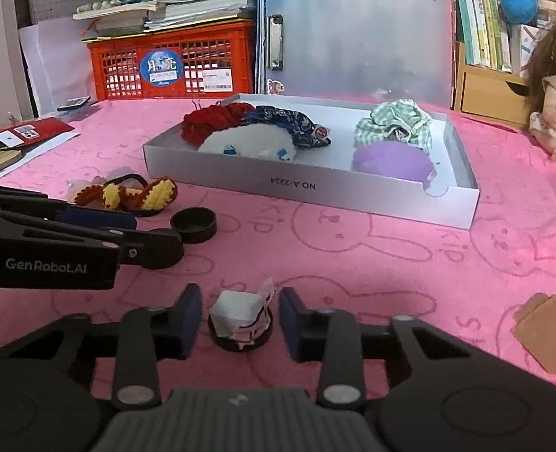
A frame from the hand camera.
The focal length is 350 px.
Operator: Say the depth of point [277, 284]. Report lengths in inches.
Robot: 8.4 inches
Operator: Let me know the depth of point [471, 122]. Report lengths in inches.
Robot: 19.4 inches
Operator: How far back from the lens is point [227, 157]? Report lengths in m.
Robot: 0.291 meters
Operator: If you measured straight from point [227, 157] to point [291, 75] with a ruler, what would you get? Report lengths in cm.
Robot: 34.8 centimeters
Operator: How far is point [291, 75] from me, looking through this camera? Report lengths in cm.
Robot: 56.8 centimeters
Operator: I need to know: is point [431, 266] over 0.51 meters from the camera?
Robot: no
